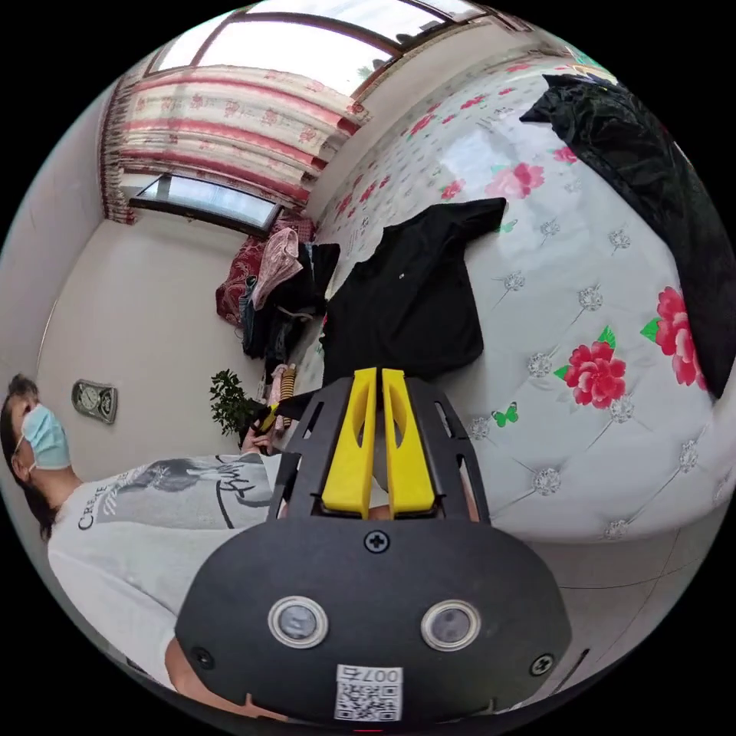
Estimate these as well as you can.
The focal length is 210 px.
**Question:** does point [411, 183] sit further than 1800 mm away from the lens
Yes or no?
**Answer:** No

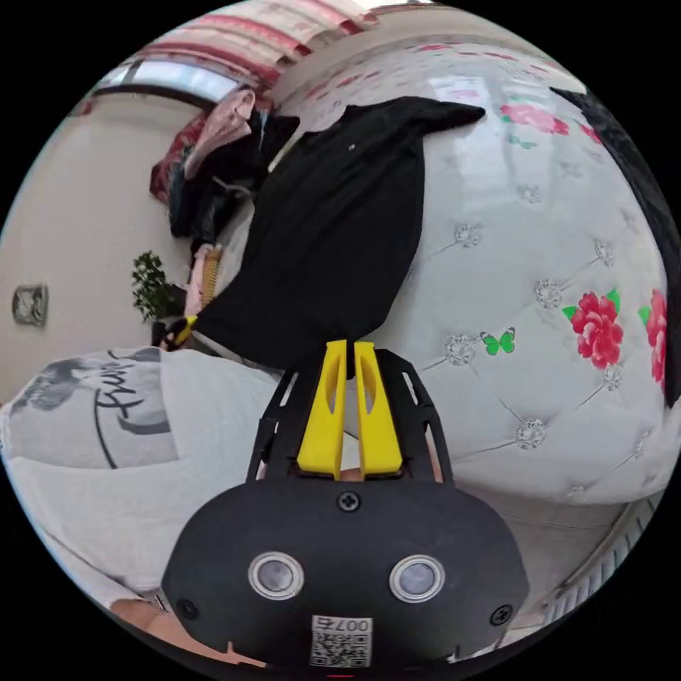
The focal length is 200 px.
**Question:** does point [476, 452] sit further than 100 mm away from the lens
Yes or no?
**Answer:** Yes

